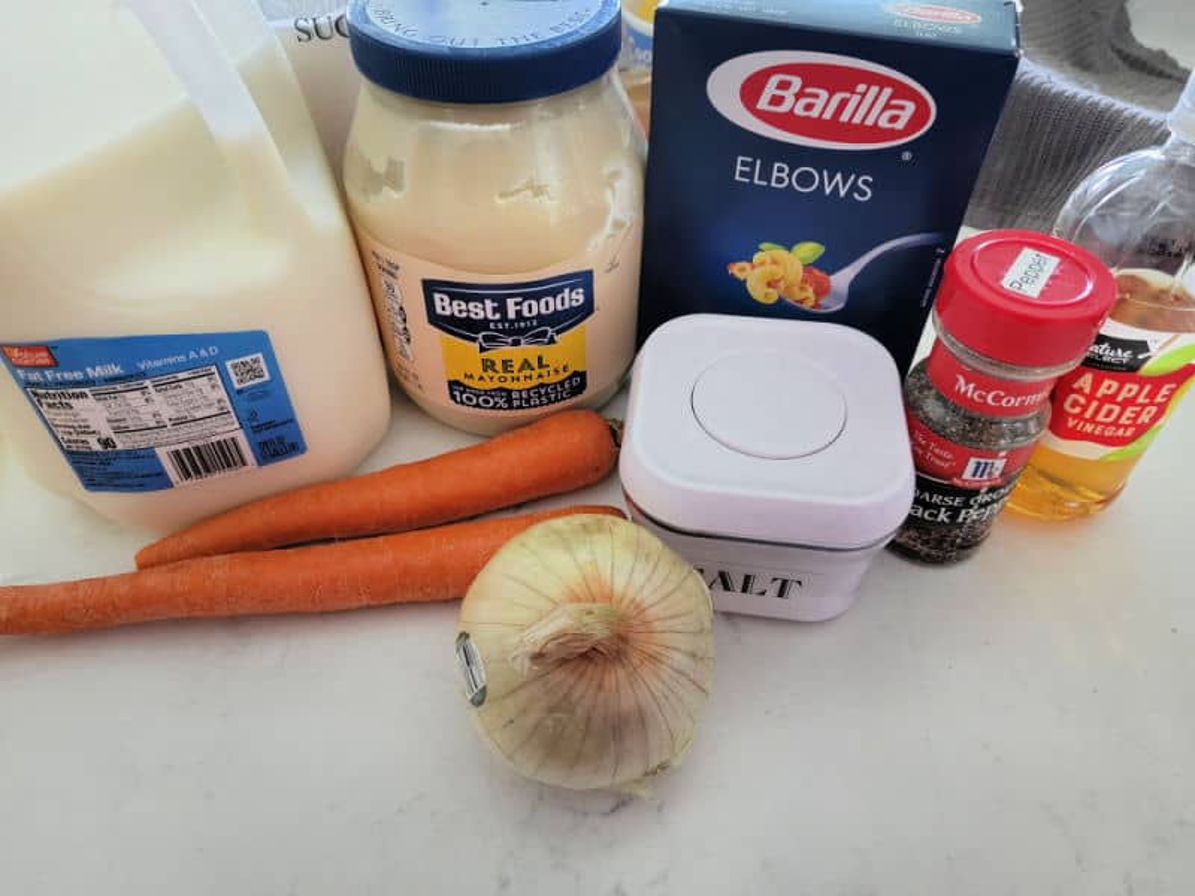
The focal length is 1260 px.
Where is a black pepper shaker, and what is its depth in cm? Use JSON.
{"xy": [992, 380], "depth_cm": 38.1}
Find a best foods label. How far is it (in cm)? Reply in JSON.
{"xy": [507, 329], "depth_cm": 43.0}
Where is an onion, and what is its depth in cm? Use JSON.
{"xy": [589, 653], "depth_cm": 35.5}
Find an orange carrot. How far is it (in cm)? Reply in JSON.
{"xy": [411, 492], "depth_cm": 45.8}
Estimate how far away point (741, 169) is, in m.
0.426
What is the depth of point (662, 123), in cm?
42.1
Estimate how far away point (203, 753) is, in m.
0.397
